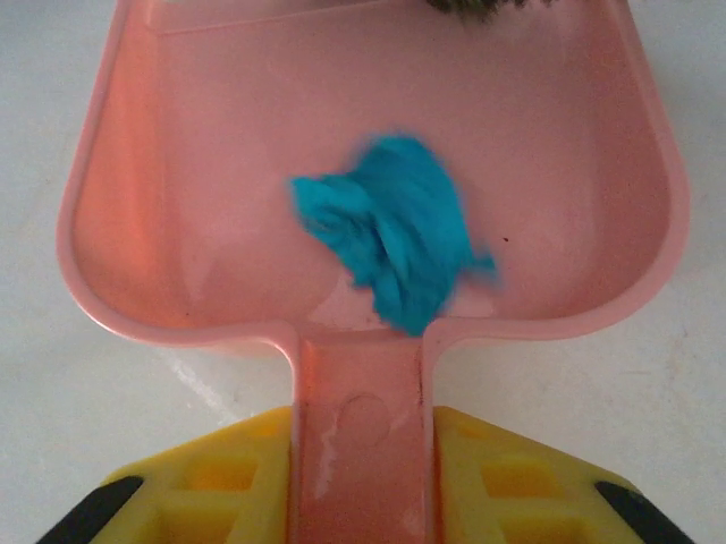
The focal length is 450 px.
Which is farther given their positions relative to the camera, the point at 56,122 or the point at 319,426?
the point at 56,122

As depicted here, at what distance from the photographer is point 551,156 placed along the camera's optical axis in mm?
131

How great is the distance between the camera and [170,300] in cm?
12.6

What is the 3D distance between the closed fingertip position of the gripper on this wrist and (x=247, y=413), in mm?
49

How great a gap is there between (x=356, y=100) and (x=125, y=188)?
73 millimetres

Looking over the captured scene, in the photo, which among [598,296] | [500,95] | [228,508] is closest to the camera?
[228,508]

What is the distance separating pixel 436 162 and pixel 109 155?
0.285 ft

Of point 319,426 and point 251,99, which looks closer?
point 319,426

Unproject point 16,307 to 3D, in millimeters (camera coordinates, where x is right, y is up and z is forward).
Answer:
(-114, -12, 146)

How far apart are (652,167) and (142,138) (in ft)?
0.451

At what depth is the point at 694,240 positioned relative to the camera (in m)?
0.115

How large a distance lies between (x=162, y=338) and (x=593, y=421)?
10.5cm

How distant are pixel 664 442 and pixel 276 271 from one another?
111 millimetres

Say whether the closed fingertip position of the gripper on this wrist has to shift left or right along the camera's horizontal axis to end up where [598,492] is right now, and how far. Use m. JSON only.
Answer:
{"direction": "right", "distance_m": 0.034}

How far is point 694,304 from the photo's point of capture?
0.113 meters

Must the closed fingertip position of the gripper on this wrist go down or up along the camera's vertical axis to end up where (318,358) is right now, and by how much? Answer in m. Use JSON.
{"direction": "up", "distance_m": 0.017}

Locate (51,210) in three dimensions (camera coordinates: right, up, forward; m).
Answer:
(-0.104, 0.021, 0.149)

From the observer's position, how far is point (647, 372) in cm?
11.3

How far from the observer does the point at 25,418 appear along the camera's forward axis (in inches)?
5.49

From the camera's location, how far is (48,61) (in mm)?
158

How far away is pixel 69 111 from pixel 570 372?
18.0 centimetres

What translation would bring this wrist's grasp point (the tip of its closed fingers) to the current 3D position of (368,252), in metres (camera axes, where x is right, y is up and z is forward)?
(0.001, 0.039, 0.026)

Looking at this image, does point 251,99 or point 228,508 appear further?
point 251,99

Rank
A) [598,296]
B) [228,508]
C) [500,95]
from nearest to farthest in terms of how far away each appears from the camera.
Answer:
[228,508], [598,296], [500,95]

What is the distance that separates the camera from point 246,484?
68mm

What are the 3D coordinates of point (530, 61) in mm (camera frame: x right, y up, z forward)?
(52, 65, 136)

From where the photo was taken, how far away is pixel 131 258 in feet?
0.379
